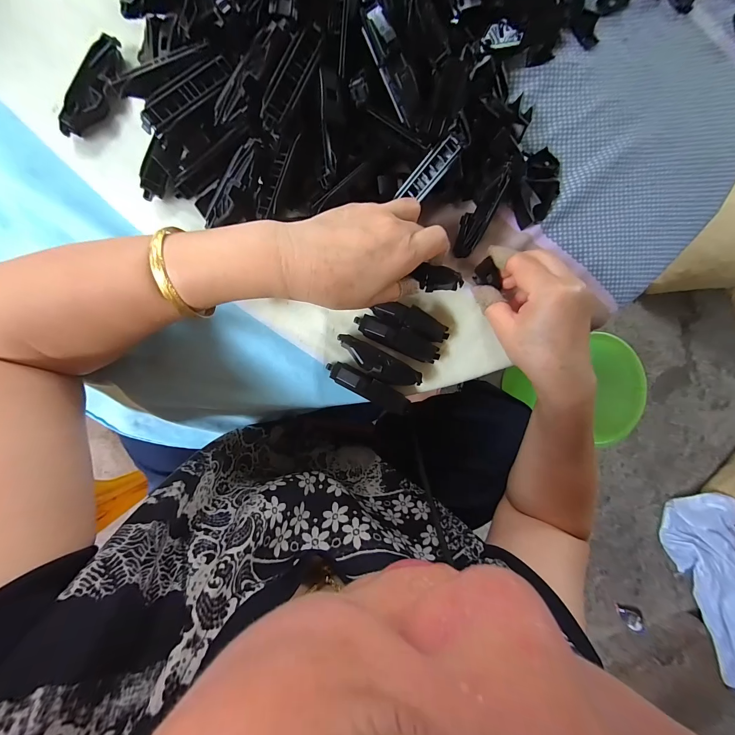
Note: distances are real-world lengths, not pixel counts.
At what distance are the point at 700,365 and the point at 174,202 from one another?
1.918 m

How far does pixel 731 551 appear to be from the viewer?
123.9cm

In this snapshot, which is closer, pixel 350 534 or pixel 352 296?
pixel 352 296

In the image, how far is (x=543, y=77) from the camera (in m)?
0.308

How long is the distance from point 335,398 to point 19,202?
0.279 meters

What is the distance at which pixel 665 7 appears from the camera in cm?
33.3

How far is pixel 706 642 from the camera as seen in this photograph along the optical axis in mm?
1291

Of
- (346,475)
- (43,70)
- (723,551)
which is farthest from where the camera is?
(723,551)

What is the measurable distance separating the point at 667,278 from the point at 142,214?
1.746 meters

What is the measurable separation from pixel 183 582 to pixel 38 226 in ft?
0.905

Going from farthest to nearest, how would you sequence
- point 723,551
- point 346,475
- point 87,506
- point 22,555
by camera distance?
point 723,551
point 346,475
point 87,506
point 22,555

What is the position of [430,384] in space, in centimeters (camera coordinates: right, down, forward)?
(5.9, 1.6, 29.2)

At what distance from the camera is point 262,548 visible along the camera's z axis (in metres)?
0.225

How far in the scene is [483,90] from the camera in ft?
0.874

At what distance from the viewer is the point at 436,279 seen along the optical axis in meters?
0.259

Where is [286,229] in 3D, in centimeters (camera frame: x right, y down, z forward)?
(-5.0, -8.4, 19.1)

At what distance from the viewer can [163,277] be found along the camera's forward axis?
7.18 inches

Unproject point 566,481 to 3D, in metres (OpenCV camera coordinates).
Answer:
(0.189, 0.108, 0.298)

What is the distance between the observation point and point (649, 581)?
51.94 inches

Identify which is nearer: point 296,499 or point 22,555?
point 22,555

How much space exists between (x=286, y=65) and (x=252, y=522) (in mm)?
316

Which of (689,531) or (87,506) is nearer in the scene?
(87,506)

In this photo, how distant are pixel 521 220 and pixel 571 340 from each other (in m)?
0.137
